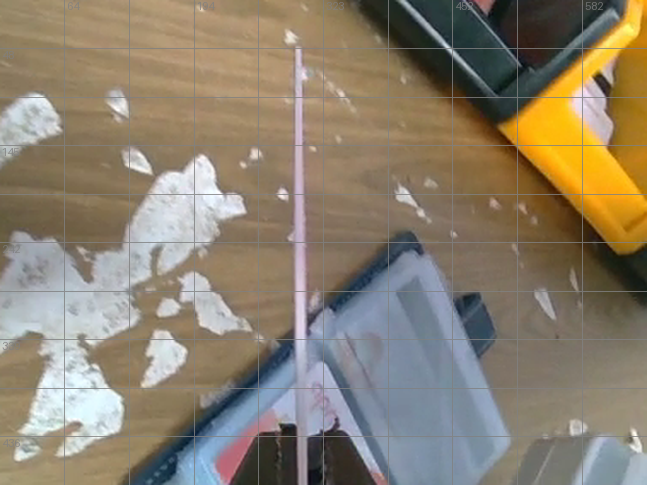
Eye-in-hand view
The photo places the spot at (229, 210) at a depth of 231 millimetres.
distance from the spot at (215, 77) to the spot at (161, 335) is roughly 92 millimetres
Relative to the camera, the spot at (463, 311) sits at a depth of 297 millimetres.
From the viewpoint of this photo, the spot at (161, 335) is 208 millimetres away.
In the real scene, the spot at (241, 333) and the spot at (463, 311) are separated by 113 millimetres, point to point.
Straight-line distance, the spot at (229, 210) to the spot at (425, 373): 103 millimetres.
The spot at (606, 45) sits 282 millimetres from the camera.
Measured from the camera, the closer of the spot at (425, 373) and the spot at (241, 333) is the spot at (241, 333).
